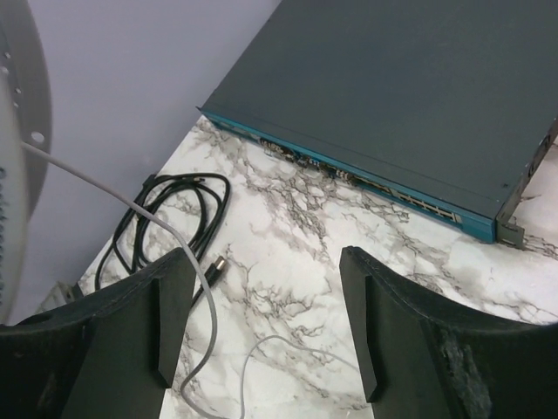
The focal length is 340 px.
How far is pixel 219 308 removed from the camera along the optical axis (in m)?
0.41

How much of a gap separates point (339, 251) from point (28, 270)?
536 mm

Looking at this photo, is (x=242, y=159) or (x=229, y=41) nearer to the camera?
(x=242, y=159)

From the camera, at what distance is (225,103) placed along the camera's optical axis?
51.5 centimetres

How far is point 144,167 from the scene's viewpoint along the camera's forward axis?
633 millimetres

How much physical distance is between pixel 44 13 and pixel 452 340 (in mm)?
611

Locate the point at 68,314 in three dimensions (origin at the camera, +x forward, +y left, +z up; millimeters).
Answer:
(78, 49, -24)

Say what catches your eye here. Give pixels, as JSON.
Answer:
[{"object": "very thin pale white cable", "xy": [87, 179]}]

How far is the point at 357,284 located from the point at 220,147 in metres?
0.46

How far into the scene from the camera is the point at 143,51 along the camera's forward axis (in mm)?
559

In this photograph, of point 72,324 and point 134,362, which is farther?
point 134,362

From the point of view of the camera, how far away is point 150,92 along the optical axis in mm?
591

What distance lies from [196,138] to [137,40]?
0.18 m

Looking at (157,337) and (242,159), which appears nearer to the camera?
(157,337)

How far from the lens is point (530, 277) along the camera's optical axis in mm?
269

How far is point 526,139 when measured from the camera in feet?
0.90

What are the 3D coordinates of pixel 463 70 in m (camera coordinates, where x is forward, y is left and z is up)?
(0.331, -0.178, 0.138)

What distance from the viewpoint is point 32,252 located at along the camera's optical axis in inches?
22.34
